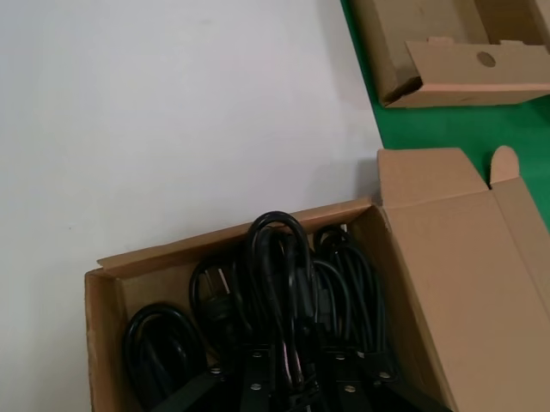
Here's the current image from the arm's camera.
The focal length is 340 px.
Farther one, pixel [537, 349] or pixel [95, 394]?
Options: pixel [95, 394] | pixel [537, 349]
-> pixel [537, 349]
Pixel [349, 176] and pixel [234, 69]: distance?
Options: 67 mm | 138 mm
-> 138 mm
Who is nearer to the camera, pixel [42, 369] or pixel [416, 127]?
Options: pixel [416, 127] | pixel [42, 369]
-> pixel [42, 369]
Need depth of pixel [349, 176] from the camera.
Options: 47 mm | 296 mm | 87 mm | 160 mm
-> 296 mm
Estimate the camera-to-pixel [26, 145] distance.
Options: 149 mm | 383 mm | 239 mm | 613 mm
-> 239 mm
